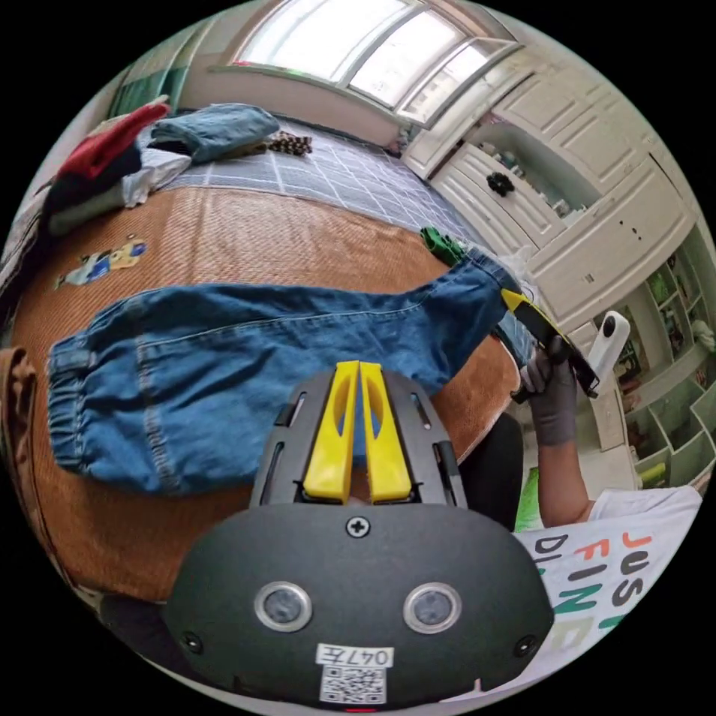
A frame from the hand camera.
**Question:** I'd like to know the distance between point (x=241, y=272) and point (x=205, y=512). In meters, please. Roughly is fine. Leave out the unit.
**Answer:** 0.36

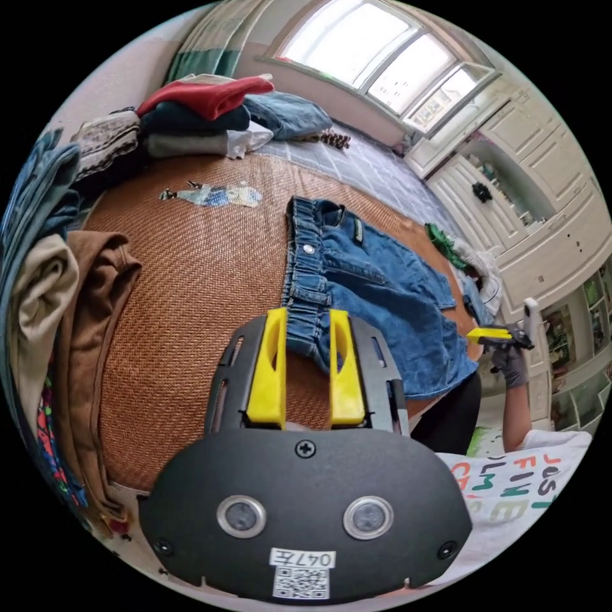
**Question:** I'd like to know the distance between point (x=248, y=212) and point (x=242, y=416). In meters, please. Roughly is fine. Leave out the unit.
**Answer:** 0.38

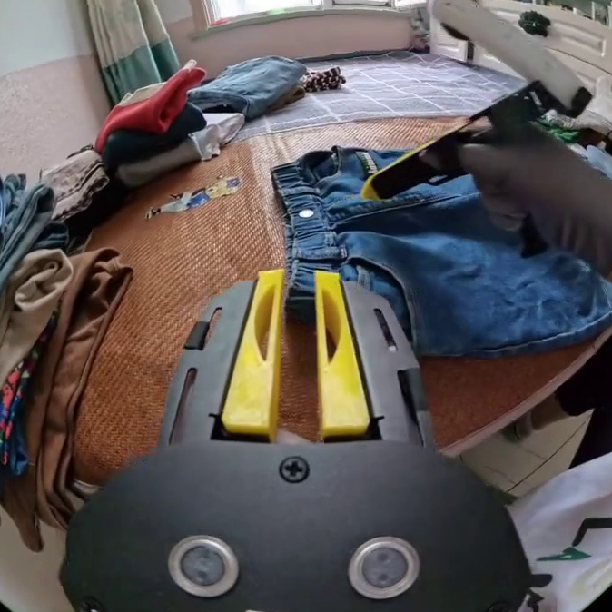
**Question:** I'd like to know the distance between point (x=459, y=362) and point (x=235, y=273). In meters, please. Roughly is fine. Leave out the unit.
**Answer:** 0.31

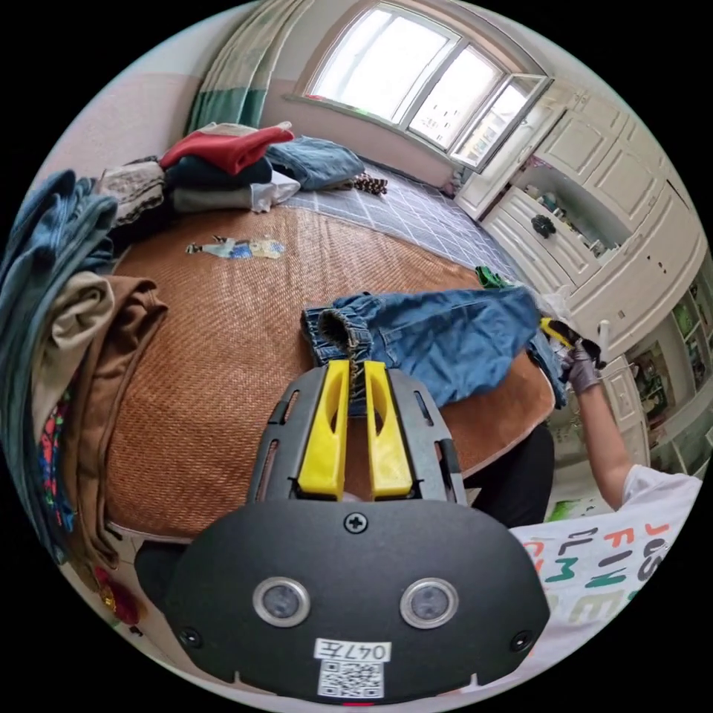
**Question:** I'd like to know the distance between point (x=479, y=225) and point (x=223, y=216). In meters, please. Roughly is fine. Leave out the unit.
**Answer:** 2.44

